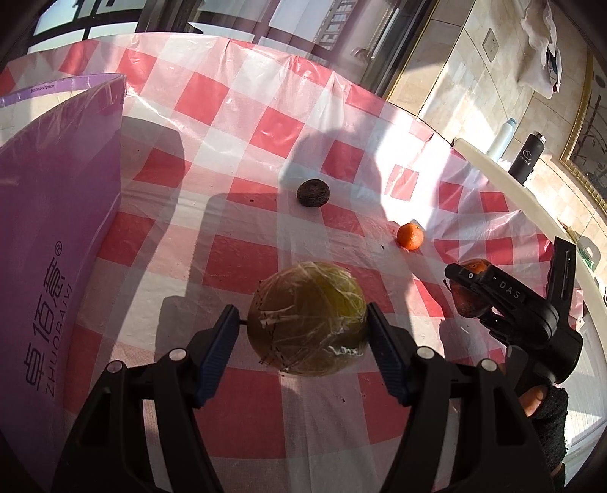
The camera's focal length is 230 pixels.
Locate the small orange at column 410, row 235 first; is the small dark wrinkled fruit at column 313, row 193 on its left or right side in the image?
Left
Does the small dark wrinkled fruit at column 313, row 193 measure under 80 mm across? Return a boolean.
True
